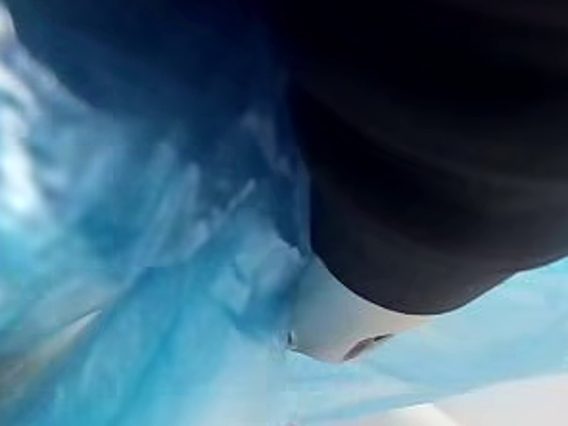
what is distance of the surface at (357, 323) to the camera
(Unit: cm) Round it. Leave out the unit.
9
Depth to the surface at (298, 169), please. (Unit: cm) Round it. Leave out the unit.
10
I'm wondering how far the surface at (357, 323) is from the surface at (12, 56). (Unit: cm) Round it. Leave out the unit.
7
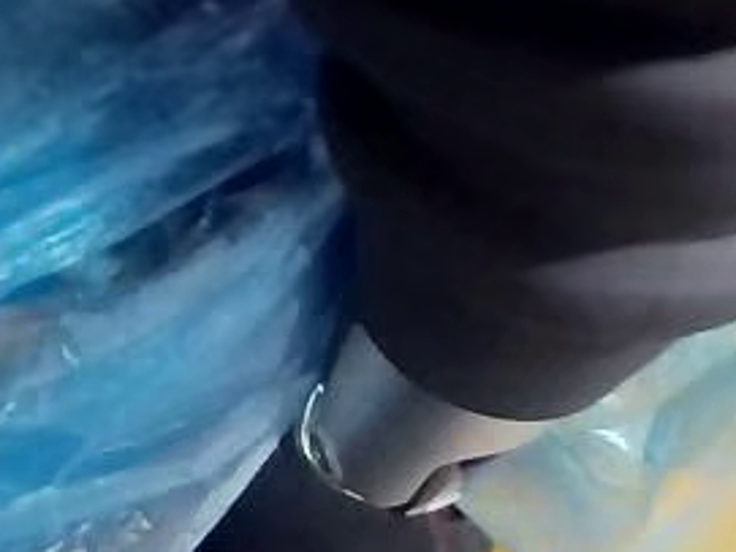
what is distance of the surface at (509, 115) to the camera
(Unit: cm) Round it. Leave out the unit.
7
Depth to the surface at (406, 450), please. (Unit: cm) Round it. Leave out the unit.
10
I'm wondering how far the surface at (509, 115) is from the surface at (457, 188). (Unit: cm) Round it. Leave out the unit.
1
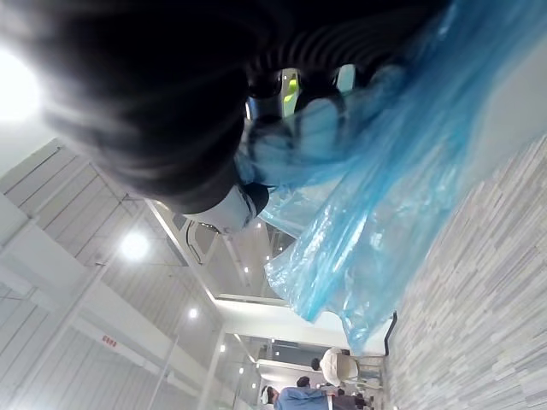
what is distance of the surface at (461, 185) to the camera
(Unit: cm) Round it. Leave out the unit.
11
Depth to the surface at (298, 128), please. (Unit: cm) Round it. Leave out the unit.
10
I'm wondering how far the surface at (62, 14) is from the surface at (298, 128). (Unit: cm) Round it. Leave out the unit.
8
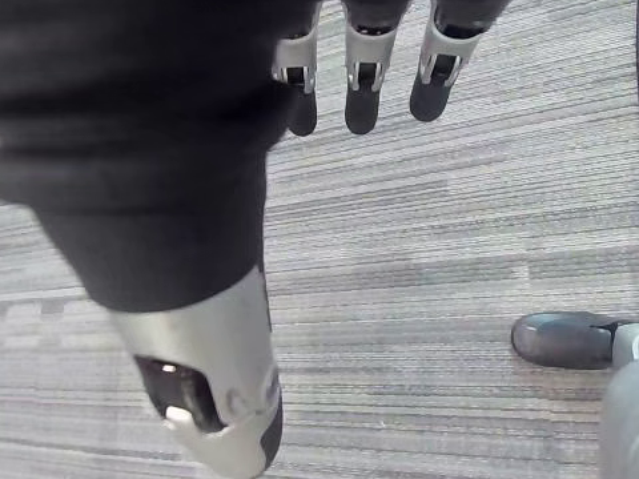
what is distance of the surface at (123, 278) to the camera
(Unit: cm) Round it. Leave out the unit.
6
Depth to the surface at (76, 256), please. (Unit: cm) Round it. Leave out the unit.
6
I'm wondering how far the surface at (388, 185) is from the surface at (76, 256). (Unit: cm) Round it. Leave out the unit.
59
